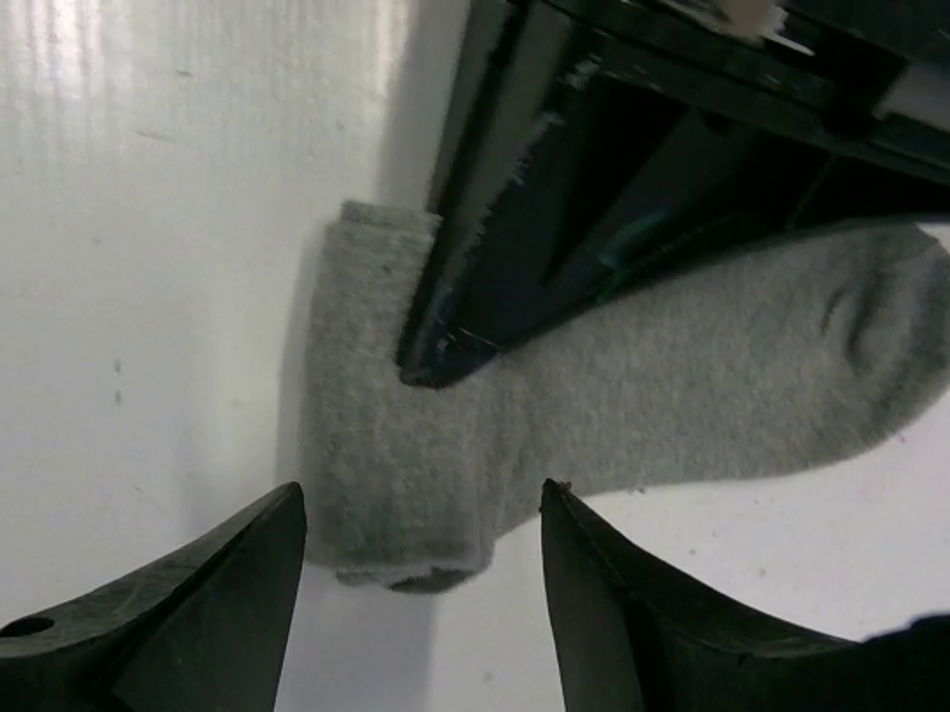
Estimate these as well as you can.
The gripper's remaining advance to be level with the tightly grey sock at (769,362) is 67 mm.
Measured left/right from the fingertips, the tightly grey sock sits 105 mm right.
